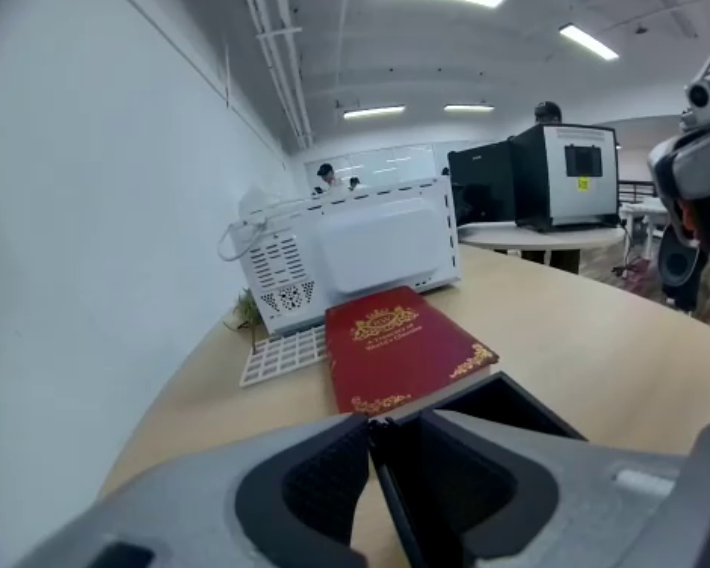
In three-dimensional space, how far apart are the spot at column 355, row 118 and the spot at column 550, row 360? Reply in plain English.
The spot at column 355, row 118 and the spot at column 550, row 360 are 577.0 cm apart.

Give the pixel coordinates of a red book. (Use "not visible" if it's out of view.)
column 402, row 351

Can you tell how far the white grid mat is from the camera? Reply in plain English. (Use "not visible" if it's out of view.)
The scene depth at the white grid mat is 43.0 cm.

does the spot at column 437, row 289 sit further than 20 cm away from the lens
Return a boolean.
True

